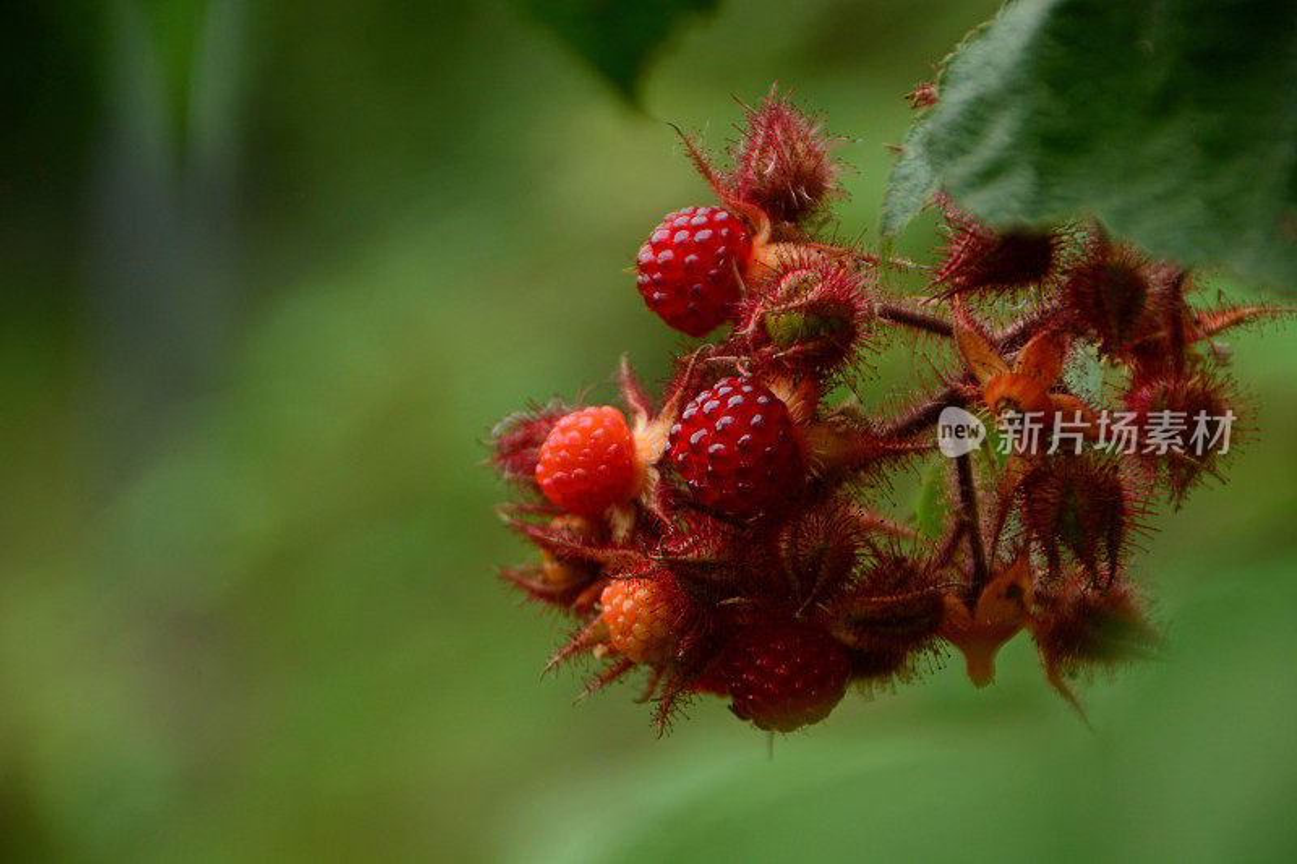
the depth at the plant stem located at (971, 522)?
0.154 metres
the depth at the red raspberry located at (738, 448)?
0.147 metres
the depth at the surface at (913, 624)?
0.154 metres
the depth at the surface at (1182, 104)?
0.119 metres
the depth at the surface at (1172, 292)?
0.143 metres
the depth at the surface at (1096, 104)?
0.121 metres
